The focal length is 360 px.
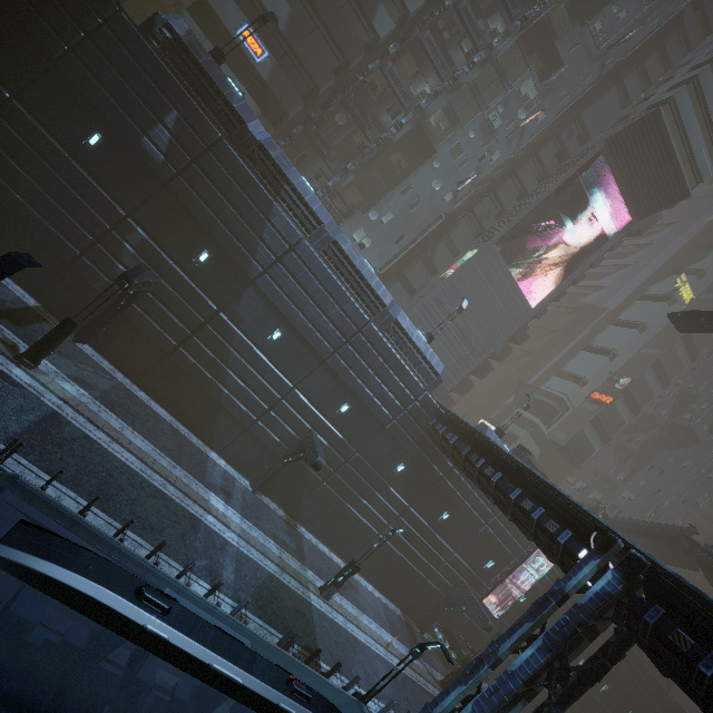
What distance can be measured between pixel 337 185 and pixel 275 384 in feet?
64.6

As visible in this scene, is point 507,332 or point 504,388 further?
point 504,388

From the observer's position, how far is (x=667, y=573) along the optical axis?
34.2ft

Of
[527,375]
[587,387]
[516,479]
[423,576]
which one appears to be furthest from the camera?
[527,375]

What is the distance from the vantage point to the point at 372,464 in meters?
23.6

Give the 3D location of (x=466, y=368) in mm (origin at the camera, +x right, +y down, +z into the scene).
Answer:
(11206, 1195, 36406)

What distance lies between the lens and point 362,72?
2836 centimetres

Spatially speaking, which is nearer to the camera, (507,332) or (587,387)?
(507,332)

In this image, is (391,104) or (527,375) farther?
(527,375)

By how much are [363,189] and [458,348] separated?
1856cm

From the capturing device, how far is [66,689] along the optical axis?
16.0 ft

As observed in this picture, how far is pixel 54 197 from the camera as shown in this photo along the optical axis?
16438 millimetres

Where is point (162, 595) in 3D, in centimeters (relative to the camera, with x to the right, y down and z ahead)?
(-249, 307, 457)

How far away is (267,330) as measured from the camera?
20094 millimetres

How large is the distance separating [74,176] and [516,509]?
2466 cm

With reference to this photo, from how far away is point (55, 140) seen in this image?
631 inches

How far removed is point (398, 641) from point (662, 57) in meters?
60.3

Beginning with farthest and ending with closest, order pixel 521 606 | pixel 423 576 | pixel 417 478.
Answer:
1. pixel 521 606
2. pixel 423 576
3. pixel 417 478

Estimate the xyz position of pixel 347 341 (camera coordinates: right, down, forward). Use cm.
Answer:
(-57, -91, 2145)

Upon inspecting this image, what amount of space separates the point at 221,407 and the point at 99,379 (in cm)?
594

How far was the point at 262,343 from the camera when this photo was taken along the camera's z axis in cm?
2019

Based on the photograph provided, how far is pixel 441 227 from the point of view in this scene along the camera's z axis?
3628 cm

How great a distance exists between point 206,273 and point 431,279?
78.7 ft
